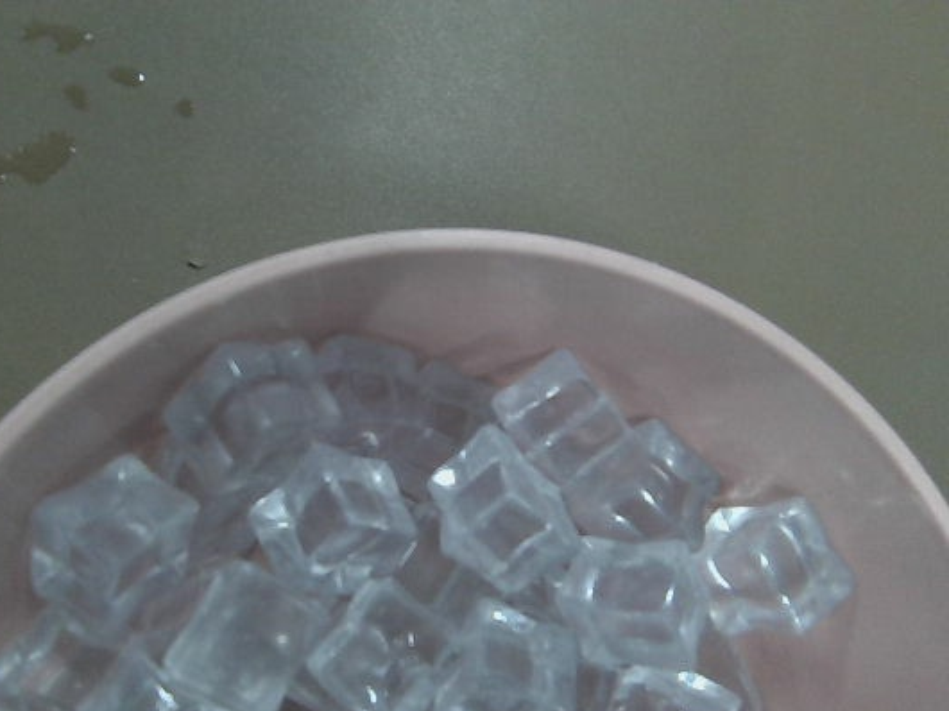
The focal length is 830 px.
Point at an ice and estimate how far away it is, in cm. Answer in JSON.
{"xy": [505, 527], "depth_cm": 16.5}
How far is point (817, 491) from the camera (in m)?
0.163
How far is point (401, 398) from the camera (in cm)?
16.6
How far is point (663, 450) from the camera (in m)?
0.174
